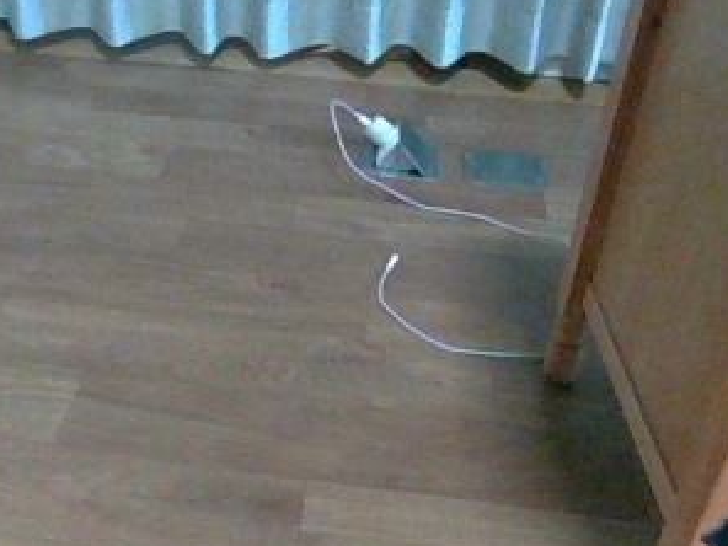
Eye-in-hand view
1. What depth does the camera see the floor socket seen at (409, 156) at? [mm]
Approximately 1512 millimeters.
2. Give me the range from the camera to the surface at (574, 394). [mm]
The surface at (574, 394) sits about 1051 millimeters away.
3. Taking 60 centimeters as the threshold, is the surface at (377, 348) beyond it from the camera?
Yep
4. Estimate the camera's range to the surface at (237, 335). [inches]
Somewhere near 42.4 inches.
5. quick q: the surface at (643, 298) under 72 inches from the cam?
Yep
